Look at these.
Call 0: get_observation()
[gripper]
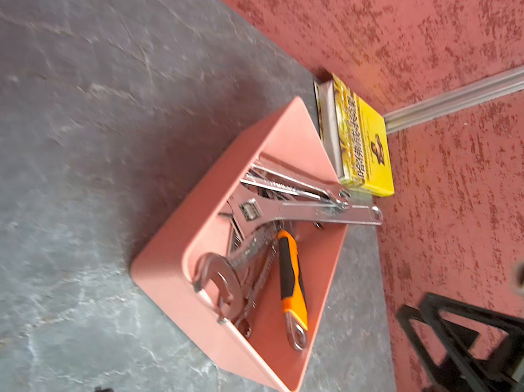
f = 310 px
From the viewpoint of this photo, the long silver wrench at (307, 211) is 36 cm away.
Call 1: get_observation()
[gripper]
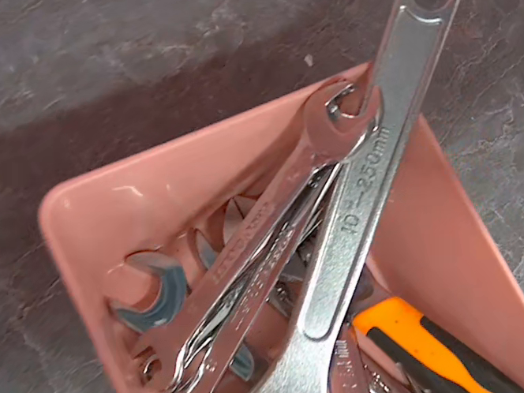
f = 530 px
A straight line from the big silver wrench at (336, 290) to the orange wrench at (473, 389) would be 7 cm long.
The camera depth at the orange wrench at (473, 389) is 21 cm.
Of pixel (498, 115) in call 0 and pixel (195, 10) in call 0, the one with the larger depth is pixel (498, 115) in call 0.
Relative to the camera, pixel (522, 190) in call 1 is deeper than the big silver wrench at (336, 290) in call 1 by 11 cm.
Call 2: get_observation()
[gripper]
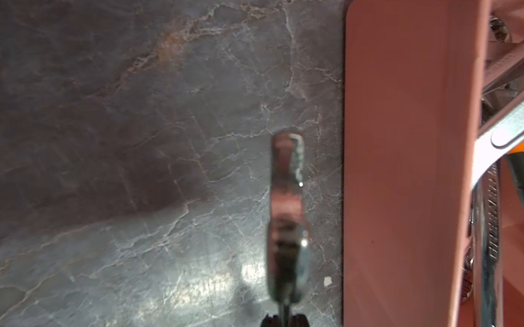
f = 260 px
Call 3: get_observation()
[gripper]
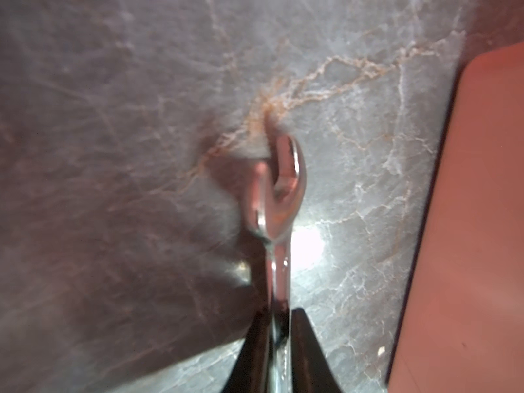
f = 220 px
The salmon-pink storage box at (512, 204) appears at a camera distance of 7 cm.
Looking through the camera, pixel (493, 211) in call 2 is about 14 cm away.
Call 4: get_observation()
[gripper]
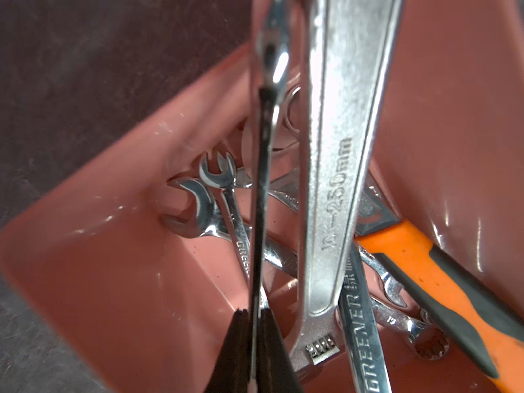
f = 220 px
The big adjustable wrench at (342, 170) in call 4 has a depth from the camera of 7 cm.
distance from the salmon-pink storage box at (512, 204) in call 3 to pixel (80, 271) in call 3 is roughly 14 cm
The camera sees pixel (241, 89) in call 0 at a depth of 41 cm.
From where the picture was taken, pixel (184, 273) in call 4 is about 14 cm away.
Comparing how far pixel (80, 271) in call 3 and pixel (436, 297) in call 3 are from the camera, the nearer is pixel (80, 271) in call 3.
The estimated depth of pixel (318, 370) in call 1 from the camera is 22 cm.
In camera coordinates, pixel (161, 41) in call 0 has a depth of 33 cm.
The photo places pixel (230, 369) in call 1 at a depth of 25 cm.
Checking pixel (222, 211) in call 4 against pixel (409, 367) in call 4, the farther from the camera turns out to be pixel (409, 367) in call 4.
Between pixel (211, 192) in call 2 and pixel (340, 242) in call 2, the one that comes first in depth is pixel (211, 192) in call 2.
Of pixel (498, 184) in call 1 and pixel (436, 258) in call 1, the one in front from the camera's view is pixel (436, 258) in call 1.
